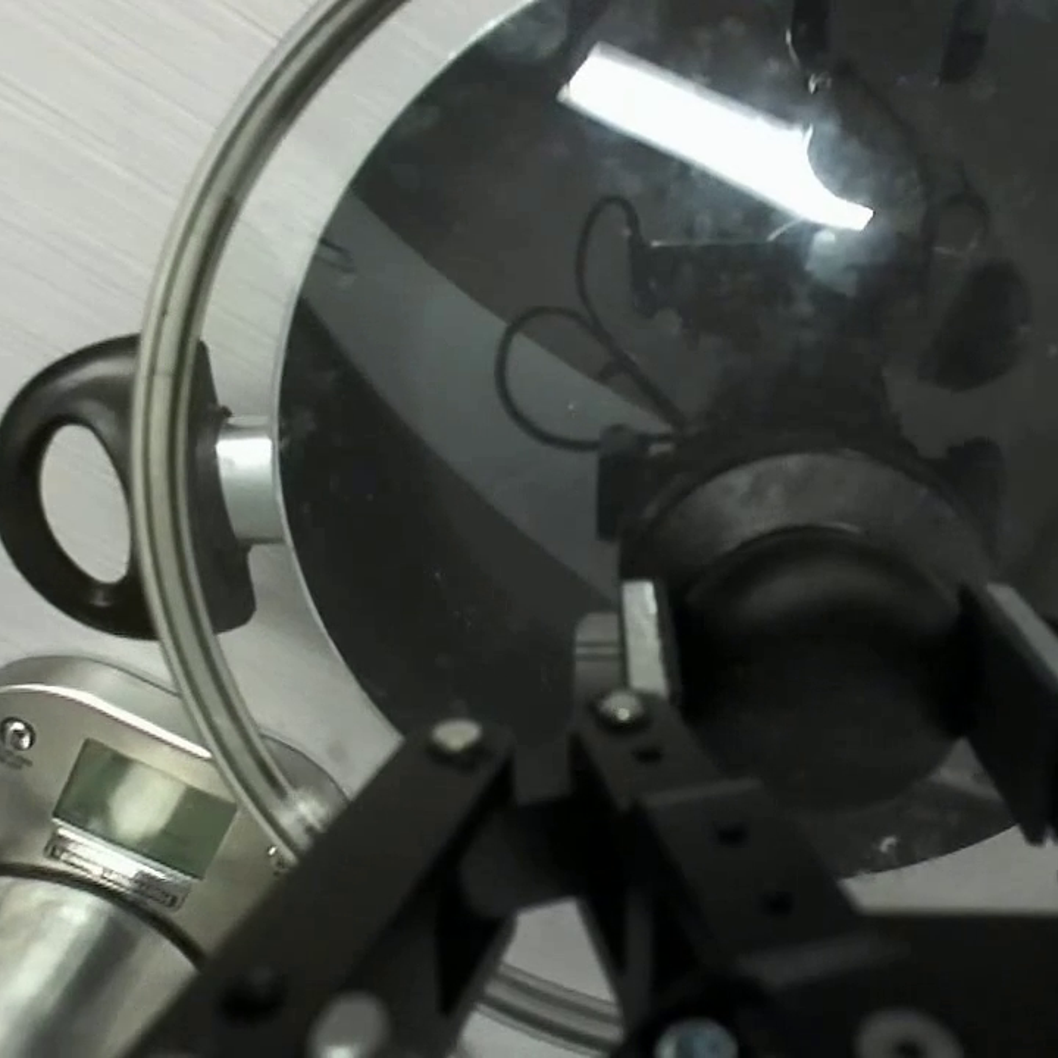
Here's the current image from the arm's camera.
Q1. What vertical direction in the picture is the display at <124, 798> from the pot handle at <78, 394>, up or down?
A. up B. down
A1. B.

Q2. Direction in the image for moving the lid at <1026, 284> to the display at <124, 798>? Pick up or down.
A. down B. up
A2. A.

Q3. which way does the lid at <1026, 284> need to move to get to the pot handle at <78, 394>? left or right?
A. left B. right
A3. A.

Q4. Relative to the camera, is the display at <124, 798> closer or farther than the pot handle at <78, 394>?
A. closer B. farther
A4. B.

